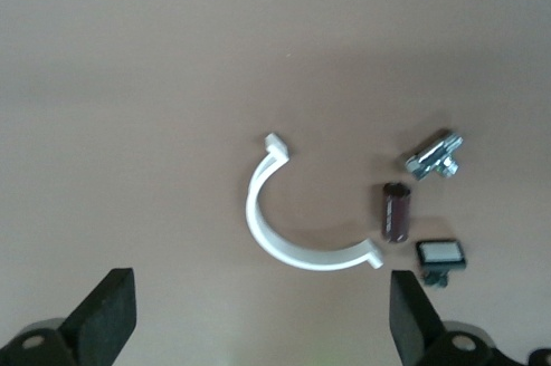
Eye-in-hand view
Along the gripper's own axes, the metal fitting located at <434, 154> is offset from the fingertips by 154 millimeters right, 15 millimeters up and 270 millimeters forward.
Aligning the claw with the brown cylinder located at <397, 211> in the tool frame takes 122 millimeters right and 47 millimeters down.
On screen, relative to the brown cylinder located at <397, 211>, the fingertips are lower.
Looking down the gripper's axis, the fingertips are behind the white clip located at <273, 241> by 317 millimeters.
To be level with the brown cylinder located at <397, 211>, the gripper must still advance 284 millimeters.
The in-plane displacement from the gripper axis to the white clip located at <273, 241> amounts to 9 millimeters left and 91 millimeters down.
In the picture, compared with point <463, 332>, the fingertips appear higher.
